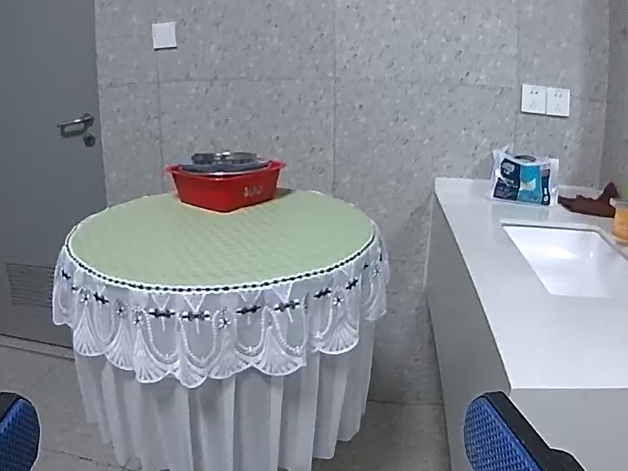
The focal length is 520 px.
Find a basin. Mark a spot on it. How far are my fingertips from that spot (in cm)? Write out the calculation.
Where the fingertips would meet: at (246, 402), depth: about 12.9 cm
Basin: at (226, 185), depth: about 101.7 cm
Ahead = object depth - fingertip depth = 101.7 - 12.9 = 88.8 cm
Right of the fingertips: about -3.2 cm
Down from the fingertips: about -18.5 cm
Total distance = sqrt(ahead^2 + right^2 + down^2) = sqrt(88.8^2 + (-3.2)^2 + (-18.5)^2) = 90.8 cm
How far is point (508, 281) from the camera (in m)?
0.858
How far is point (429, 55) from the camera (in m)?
1.421
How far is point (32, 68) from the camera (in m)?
1.797
